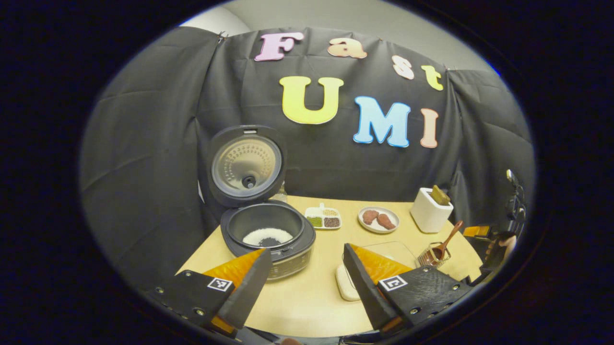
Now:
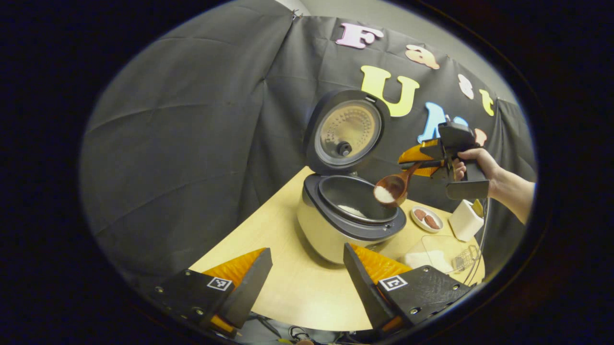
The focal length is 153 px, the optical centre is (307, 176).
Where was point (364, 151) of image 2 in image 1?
[273, 176]
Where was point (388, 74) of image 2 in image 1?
[308, 80]
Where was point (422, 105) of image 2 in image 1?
[352, 101]
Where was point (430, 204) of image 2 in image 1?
[386, 199]
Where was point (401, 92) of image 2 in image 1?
[324, 95]
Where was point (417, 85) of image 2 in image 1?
[341, 82]
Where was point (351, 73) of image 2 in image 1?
[270, 90]
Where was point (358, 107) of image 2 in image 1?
[244, 141]
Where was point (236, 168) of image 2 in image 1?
[191, 205]
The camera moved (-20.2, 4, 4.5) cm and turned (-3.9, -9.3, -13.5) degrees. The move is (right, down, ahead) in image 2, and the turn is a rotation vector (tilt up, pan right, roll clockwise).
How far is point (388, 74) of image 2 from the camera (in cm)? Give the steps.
Same point in image 1: (308, 80)
Lens distortion: too large to triangulate
Estimated depth ≈ 57.5 cm
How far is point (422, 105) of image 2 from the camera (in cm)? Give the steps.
Same point in image 1: (352, 101)
Lens distortion: too large to triangulate
Estimated depth ≈ 59.0 cm
